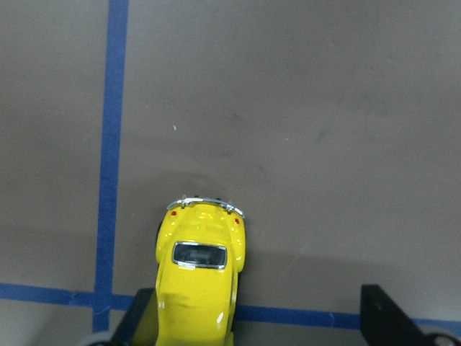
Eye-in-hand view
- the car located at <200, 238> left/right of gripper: left
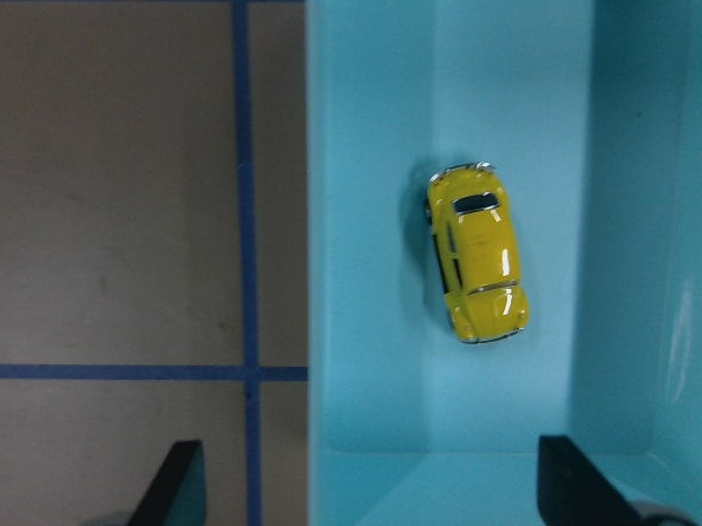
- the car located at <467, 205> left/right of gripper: right
